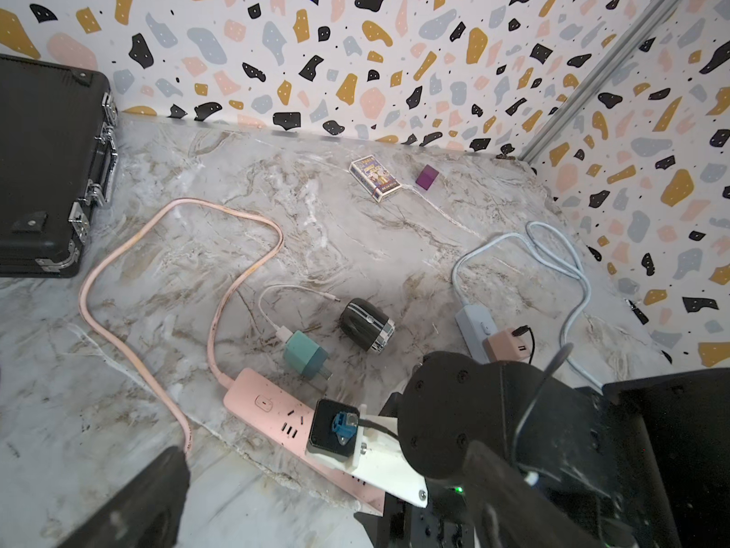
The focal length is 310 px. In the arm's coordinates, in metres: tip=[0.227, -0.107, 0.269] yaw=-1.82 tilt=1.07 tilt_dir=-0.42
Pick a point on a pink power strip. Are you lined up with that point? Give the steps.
Pink power strip: at (267, 403)
Going straight down, the gripper lands at: (250, 487)
Error right in the picture ≈ 0.007 m
Error up in the picture ≈ 0.068 m
Picture right, in the arm's axes = (cos(yaw), sin(yaw)) = (cos(-1.82), sin(-1.82)) = (-0.247, -0.969)
Picture up, in the arm's axes = (-sin(yaw), cos(yaw)) = (0.969, -0.247)
Move = error right × picture right + error up × picture up = 0.007 × (-0.247, -0.969) + 0.068 × (0.969, -0.247) = (0.064, -0.024) m
Goal = tip + move = (0.227, -0.107) + (0.064, -0.024) = (0.291, -0.131) m
Length of the move = √(0.064² + (-0.024)²) = 0.068 m
Lined up (within 0.02 m)? 0.068 ≥ 0.02, so no
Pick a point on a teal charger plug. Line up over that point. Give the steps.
Teal charger plug: at (303, 358)
Going straight down, the gripper lands at: (250, 487)
Error right in the picture ≈ 0.040 m
Error up in the picture ≈ 0.112 m
Picture right, in the arm's axes = (cos(yaw), sin(yaw)) = (cos(-1.82), sin(-1.82)) = (-0.247, -0.969)
Picture up, in the arm's axes = (-sin(yaw), cos(yaw)) = (0.969, -0.247)
Move = error right × picture right + error up × picture up = 0.040 × (-0.247, -0.969) + 0.112 × (0.969, -0.247) = (0.099, -0.066) m
Goal = tip + move = (0.227, -0.107) + (0.099, -0.066) = (0.326, -0.173) m
Length of the move = √(0.099² + (-0.066)²) = 0.119 m
Lined up before moving (within 0.02 m)? 0.119 ≥ 0.02, so no
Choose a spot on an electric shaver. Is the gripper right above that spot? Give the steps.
Electric shaver: at (367, 325)
Going straight down, the gripper lands at: (250, 487)
Error right in the picture ≈ 0.121 m
Error up in the picture ≈ 0.162 m
Picture right, in the arm's axes = (cos(yaw), sin(yaw)) = (cos(-1.82), sin(-1.82)) = (-0.247, -0.969)
Picture up, in the arm's axes = (-sin(yaw), cos(yaw)) = (0.969, -0.247)
Move = error right × picture right + error up × picture up = 0.121 × (-0.247, -0.969) + 0.162 × (0.969, -0.247) = (0.127, -0.157) m
Goal = tip + move = (0.227, -0.107) + (0.127, -0.157) = (0.354, -0.264) m
Length of the move = √(0.127² + (-0.157)²) = 0.202 m
Lined up (within 0.02 m)? 0.202 ≥ 0.02, so no
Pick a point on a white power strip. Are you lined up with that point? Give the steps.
White power strip: at (474, 322)
Going straight down, the gripper lands at: (250, 487)
Error right in the picture ≈ 0.294 m
Error up in the picture ≈ 0.190 m
Picture right, in the arm's axes = (cos(yaw), sin(yaw)) = (cos(-1.82), sin(-1.82)) = (-0.247, -0.969)
Picture up, in the arm's axes = (-sin(yaw), cos(yaw)) = (0.969, -0.247)
Move = error right × picture right + error up × picture up = 0.294 × (-0.247, -0.969) + 0.190 × (0.969, -0.247) = (0.111, -0.332) m
Goal = tip + move = (0.227, -0.107) + (0.111, -0.332) = (0.338, -0.439) m
Length of the move = √(0.111² + (-0.332)²) = 0.350 m
Lined up (within 0.02 m)? 0.350 ≥ 0.02, so no
